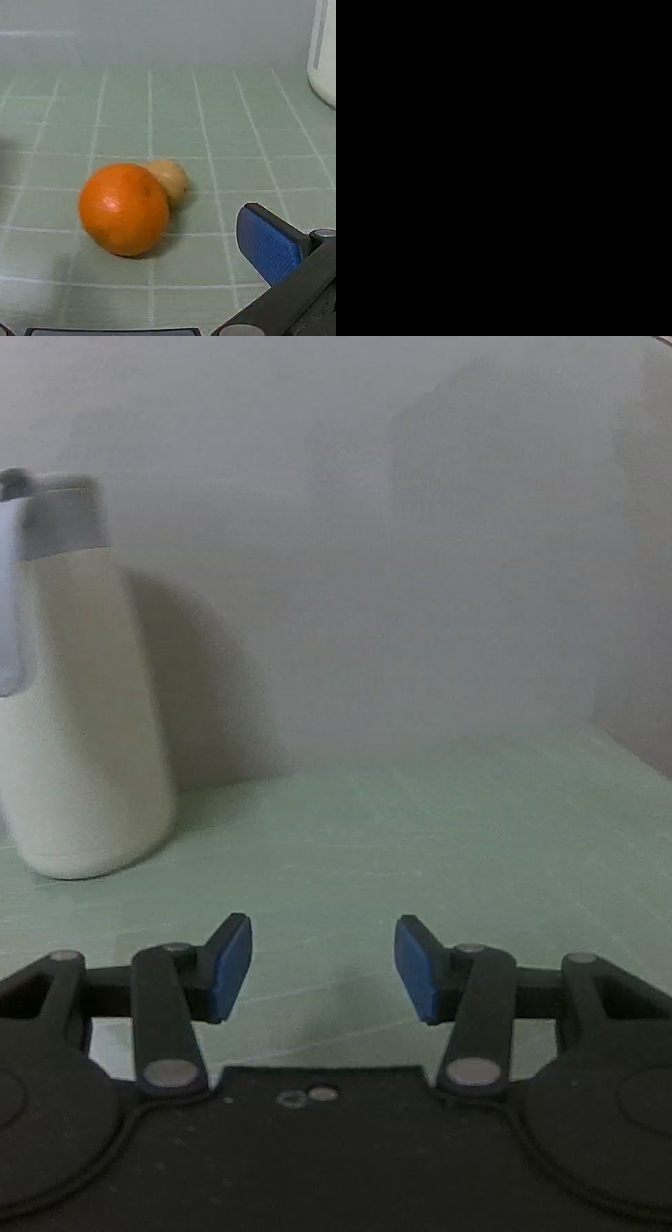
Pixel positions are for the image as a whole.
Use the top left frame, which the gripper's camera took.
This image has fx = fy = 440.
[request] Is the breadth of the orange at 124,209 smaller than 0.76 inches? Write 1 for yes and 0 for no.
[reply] 0
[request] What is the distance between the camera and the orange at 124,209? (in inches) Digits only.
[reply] 7.1
